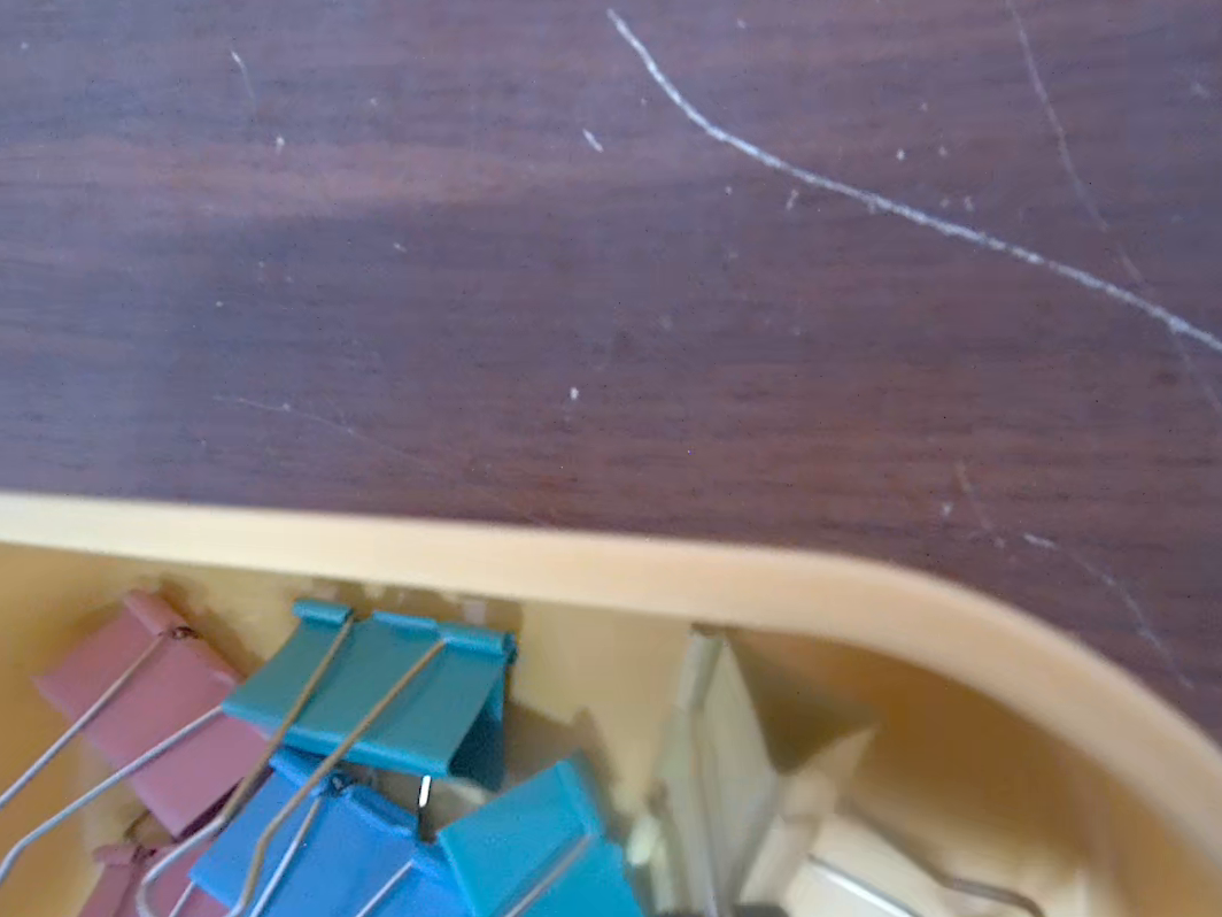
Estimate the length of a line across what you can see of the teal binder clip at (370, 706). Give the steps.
Actual size ≈ 2.8 cm
Edges: (360, 763), (387, 612)
Apparent size = √((387 − 360)² + (763 − 612)²) = 153 px
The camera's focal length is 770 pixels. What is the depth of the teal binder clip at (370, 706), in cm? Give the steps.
Distance from the camera = focal length × actual size / apparent size = 770 × 2.8 / 153 = 14.1 cm
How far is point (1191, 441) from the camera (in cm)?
11.2
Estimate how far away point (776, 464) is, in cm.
13.3
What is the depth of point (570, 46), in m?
0.145
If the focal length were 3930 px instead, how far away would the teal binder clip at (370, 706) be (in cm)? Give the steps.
Distance from the camera = focal length × actual size / apparent size = 3930 × 2.8 / 153 = 71.9 cm
